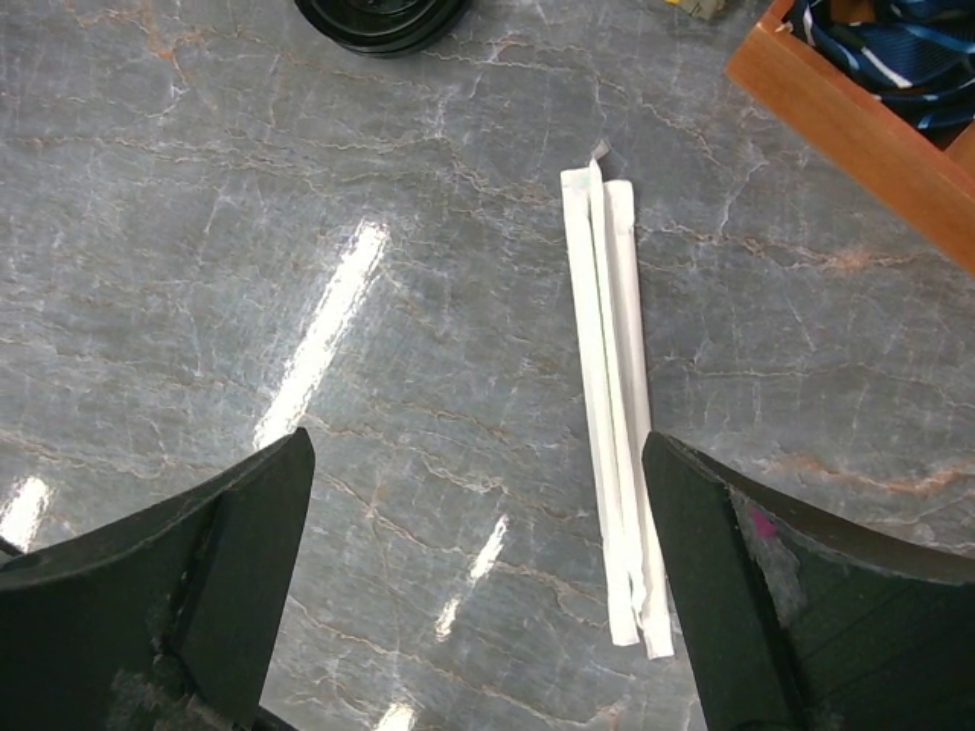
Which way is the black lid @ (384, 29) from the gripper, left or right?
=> left
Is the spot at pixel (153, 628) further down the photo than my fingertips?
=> yes
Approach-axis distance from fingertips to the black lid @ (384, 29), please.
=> around 211 mm
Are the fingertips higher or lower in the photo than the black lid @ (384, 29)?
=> lower
